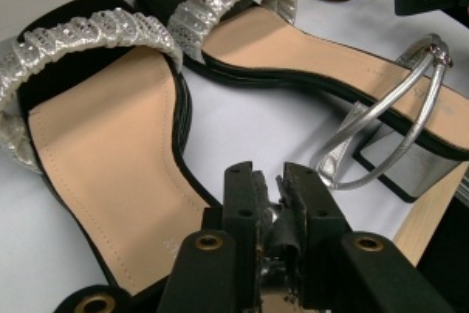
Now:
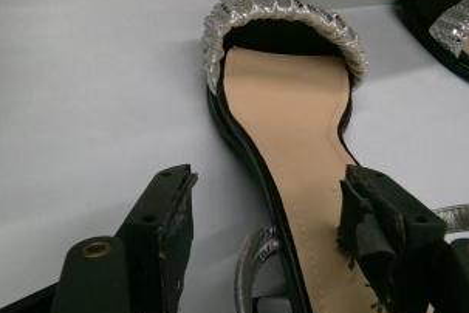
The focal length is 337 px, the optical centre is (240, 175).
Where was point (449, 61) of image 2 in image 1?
[198, 68]
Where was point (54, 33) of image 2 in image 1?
out of view
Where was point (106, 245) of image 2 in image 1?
on the gripper
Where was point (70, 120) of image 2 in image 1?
out of view
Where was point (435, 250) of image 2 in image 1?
on the gripper
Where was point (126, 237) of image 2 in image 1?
on the gripper
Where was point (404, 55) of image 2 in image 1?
hidden
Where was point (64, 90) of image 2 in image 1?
out of view
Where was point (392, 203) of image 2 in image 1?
on the gripper
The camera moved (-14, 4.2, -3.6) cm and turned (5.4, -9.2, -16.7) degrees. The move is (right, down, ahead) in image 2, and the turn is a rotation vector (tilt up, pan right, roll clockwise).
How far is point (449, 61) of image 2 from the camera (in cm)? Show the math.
Match in image 1: (198, 68)
Lens distortion: small
With the camera's turn undone = (198, 68) rotated by (-5.4, 9.2, 16.7) degrees = (279, 102)
Shift in x = 279 - 449 = -170 px
Pixels from centre = 279 - 240 = 39 px
Depth = (focal length * move right - pixels from centre * move ahead) / shift = (337 * (-14) - 39 * (-3.6)) / (-170) = (-4718 - (-140.4)) / (-170) = -4577.6 / (-170) = 26.9 cm
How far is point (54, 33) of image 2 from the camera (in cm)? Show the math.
Match in image 1: out of view, so can't triangulate
Estimated depth ≈ 18.2 cm
